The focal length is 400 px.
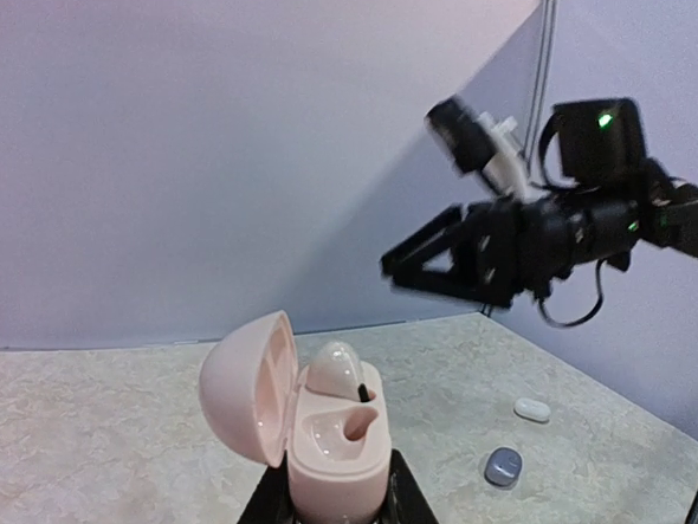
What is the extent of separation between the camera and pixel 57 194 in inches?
18.57

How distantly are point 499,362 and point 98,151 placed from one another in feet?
2.716

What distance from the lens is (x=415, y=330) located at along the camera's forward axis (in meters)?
0.878

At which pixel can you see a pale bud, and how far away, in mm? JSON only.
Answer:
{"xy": [338, 370], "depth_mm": 88}

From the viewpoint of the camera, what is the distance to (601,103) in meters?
0.235

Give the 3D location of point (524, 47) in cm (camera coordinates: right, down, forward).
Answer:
(45.7, -55.0, 87.3)

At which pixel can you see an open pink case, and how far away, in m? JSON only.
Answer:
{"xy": [336, 455], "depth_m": 0.071}

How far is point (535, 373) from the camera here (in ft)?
2.516

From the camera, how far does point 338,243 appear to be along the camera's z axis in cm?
76.8

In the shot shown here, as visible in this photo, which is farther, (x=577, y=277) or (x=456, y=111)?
(x=577, y=277)

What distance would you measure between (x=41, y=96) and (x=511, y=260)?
1.973ft

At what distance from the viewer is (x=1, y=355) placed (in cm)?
44.8

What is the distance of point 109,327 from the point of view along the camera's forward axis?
1.892 feet

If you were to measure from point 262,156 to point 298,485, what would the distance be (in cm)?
61.5

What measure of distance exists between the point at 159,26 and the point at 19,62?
21.2cm

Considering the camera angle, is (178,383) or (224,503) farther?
(178,383)

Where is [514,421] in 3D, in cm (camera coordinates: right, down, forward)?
(27.3, 26.2, 59.1)

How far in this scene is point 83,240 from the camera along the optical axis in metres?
0.514

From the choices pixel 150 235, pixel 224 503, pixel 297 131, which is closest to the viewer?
pixel 224 503
